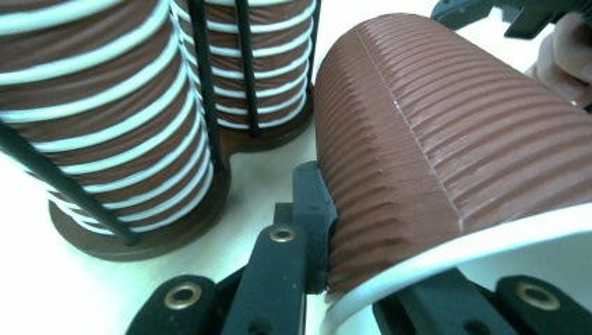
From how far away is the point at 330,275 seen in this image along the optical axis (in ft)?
0.261

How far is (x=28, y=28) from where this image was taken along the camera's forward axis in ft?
0.256

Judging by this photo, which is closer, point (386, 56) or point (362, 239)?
point (362, 239)

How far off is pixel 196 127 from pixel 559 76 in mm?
227

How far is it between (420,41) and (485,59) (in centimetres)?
2.4

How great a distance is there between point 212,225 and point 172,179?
0.157 ft

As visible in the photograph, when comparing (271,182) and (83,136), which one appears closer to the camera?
(83,136)

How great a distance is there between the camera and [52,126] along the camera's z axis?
10.1 centimetres

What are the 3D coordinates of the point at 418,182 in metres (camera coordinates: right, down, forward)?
(0.028, 0.003, 0.069)

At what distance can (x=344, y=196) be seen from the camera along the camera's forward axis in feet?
0.275

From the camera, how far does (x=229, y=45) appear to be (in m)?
0.168

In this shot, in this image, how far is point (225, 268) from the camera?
17.1 centimetres

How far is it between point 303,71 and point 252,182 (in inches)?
3.30

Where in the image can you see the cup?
(448, 140)

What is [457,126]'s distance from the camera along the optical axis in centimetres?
7.2

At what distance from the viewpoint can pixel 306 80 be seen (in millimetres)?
228

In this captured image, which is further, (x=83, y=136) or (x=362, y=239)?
(x=83, y=136)

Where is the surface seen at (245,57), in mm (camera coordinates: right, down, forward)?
(-28, -60, 165)
